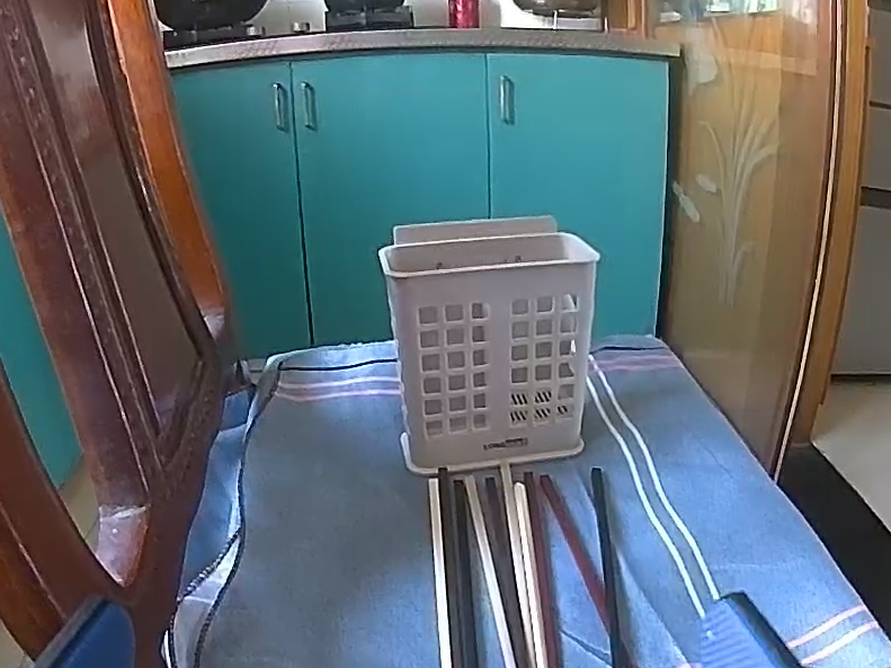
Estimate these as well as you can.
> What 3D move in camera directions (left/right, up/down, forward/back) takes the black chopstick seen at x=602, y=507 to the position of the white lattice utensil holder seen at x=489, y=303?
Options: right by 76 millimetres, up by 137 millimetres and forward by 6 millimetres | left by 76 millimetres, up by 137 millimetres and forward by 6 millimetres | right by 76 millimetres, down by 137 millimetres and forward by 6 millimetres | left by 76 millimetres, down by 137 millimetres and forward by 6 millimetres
left by 76 millimetres, up by 137 millimetres and forward by 6 millimetres
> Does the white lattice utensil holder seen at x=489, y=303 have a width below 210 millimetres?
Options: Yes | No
Yes
